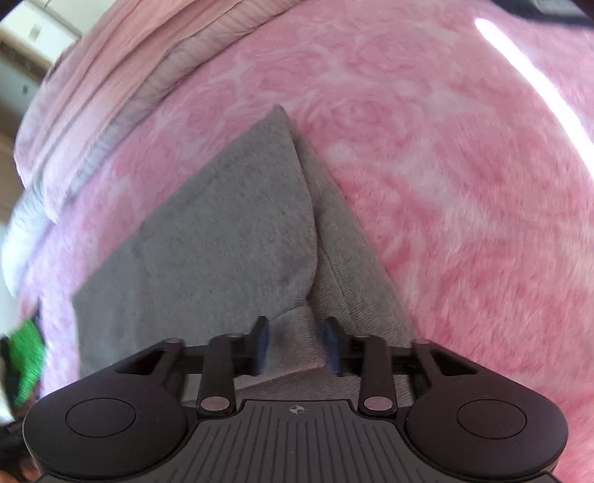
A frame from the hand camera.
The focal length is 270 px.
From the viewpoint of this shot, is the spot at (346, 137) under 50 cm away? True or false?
True
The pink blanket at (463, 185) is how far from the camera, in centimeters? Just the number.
16.0
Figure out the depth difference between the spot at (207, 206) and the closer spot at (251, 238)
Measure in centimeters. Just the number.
3.3
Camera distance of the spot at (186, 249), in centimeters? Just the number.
22.3
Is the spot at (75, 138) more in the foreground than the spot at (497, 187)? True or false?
False
